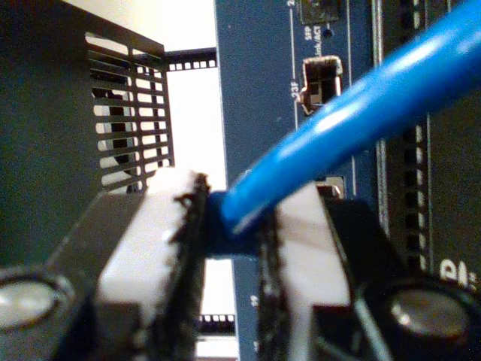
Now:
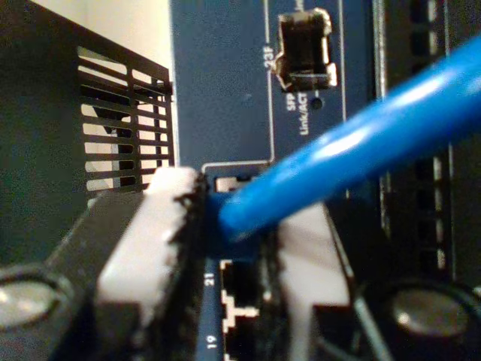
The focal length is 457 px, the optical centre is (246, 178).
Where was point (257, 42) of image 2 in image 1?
[286, 78]
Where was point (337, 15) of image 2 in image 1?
[346, 60]
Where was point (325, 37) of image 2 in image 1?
[337, 76]
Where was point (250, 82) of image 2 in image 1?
[281, 108]
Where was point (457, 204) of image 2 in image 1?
[433, 202]
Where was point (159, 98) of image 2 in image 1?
[156, 73]
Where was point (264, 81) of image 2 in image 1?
[291, 108]
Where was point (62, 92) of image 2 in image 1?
[75, 78]
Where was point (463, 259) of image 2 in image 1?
[436, 240]
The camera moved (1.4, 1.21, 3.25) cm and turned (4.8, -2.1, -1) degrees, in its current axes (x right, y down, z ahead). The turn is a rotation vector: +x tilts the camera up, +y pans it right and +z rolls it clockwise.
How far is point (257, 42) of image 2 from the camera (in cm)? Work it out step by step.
Same point in image 1: (286, 78)
Lens distortion: small
With the camera's turn undone = (286, 78) rotated by (-4.8, 2.1, 1) degrees = (304, 118)
Parallax in y = 118 - 42 = 76 px
Pixels from centre = 118 - 178 = -60 px
Depth = (focal length × move down - pixels from centre × move ahead) / parallax = (457 × 1.21 - (-60) × 3.25) / 76 = (552.97 - (-195)) / 76 = 747.97 / 76 = 9.8 cm
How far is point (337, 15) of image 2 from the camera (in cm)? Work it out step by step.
Same point in image 1: (346, 60)
Lens distortion: small
With the camera's turn undone = (346, 60) rotated by (-4.8, 2.1, 1) degrees = (363, 101)
Parallax in y = 101 - 15 = 86 px
Pixels from centre = 101 - 178 = -77 px
Depth = (focal length × move down - pixels from centre × move ahead) / parallax = (457 × 1.21 - (-77) × 3.25) / 86 = (552.97 - (-250.25)) / 86 = 803.22 / 86 = 9.3 cm
